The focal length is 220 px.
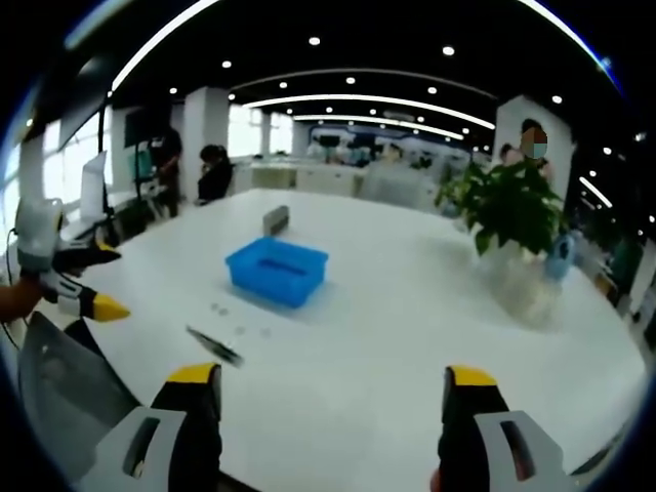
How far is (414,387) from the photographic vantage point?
9.15 inches

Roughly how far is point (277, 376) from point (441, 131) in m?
6.114

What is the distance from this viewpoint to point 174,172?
1868 millimetres

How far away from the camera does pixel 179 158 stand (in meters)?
1.835

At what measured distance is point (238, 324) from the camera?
0.310 metres

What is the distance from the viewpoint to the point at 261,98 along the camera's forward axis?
3.910 metres

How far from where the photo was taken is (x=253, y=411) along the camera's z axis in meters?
0.191

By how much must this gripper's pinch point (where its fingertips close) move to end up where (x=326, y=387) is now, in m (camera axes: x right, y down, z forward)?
(-0.010, 0.093, 0.107)

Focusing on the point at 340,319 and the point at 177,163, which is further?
the point at 177,163

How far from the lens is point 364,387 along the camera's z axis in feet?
0.770

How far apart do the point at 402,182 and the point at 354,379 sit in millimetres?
1603

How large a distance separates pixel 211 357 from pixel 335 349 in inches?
6.97

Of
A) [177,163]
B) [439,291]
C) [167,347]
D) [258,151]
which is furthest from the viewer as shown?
[258,151]

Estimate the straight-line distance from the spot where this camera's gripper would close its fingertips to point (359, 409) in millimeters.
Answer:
140

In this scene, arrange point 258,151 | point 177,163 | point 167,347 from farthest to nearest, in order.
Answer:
point 258,151, point 177,163, point 167,347

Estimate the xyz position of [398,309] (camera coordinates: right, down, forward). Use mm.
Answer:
(122, 87, 374)

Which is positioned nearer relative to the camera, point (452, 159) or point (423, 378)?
point (423, 378)

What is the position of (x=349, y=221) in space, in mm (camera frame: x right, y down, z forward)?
(65, -141, 770)

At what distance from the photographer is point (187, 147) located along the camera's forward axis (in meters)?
3.005

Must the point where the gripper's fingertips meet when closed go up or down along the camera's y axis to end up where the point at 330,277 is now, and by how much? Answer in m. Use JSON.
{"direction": "up", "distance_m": 0.028}

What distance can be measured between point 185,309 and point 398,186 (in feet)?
5.336

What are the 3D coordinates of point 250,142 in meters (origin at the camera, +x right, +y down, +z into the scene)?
(-2.118, -3.111, 4.829)

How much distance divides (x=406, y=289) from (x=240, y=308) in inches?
12.74

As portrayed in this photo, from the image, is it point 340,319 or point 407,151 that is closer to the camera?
point 340,319

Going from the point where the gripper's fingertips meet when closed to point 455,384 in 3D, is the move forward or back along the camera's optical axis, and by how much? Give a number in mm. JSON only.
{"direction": "back", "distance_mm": 50}

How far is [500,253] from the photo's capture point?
0.452m

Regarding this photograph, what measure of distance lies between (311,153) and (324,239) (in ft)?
18.192
